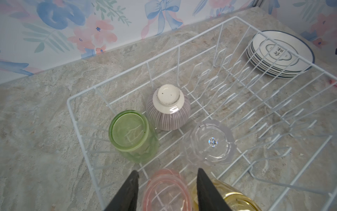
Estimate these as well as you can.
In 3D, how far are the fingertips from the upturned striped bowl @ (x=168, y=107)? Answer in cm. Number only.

15.7

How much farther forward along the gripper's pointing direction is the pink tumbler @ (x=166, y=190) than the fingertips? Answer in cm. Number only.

3.2

